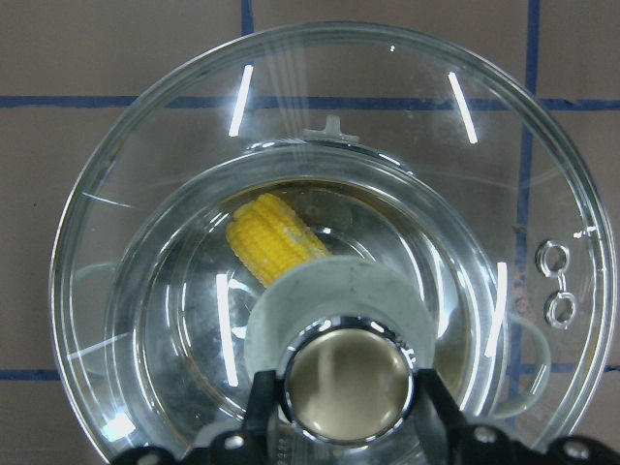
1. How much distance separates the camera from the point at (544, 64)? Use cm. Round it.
38 cm.
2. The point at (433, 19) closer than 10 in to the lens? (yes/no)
No.
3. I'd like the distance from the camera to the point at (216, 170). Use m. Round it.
0.25 m.
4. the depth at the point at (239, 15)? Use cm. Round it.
37 cm.
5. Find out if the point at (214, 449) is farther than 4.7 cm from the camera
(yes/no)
Yes.
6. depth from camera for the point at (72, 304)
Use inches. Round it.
8 in.
